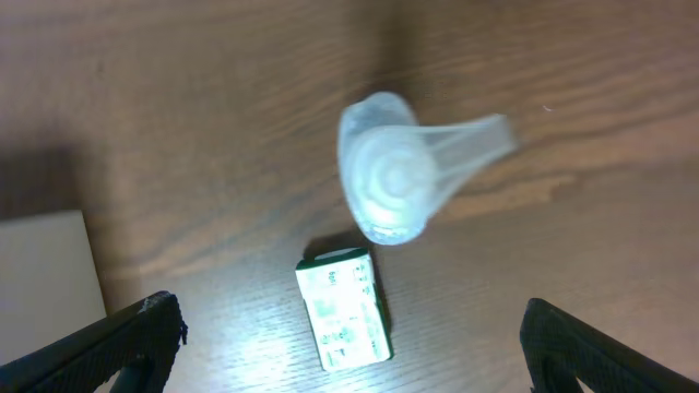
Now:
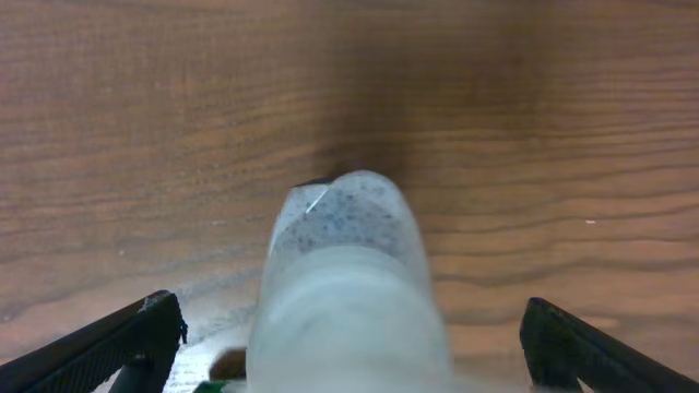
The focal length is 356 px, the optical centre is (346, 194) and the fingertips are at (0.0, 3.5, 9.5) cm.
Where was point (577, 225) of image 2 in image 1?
[539, 112]
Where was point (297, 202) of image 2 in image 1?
[347, 114]
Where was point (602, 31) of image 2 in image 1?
out of view
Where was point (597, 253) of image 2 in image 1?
[556, 130]
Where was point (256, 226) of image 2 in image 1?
[315, 154]
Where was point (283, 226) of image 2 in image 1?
[344, 130]
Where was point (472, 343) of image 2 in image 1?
[474, 208]
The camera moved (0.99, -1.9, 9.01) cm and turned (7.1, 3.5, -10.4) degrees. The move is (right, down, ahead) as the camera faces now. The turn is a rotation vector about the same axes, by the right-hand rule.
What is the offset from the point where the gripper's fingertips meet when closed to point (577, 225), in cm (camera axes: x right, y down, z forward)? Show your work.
Same point in image 1: (539, 112)
Lens distortion: small
Corrected for the turn = (539, 112) rotated by (-7.1, -3.5, 10.4) degrees = (516, 191)
Parallax in x = 516 - 577 = -61 px
Pixels from centre = 516 - 346 = 170 px
Depth = (focal length * move right - pixels from centre * move ahead) / parallax = (356 * 0.99 - 170 * 9.01) / (-61) = (352.44 - 1531.7) / (-61) = -1179.26 / (-61) = 19.3 cm
Right of the camera: about 12.7 cm
Down from the camera: about 1.7 cm
Offset = (right, down, depth) - fingertips = (12.7, 1.7, 19.3) - (0.0, 3.5, 9.5) = (12.7, -1.8, 9.8) cm
Would the fingertips close on that exact spot? no
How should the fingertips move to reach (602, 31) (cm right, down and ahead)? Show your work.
Same point in image 1: out of view, so can't triangulate
Estimated depth: about 19.5 cm
Right of the camera: about 14.2 cm
Down from the camera: about -9.1 cm
Offset = (right, down, depth) - fingertips = (14.2, -9.1, 19.5) - (0.0, 3.5, 9.5) = (14.2, -12.6, 10.0) cm
Would the fingertips close on that exact spot? no
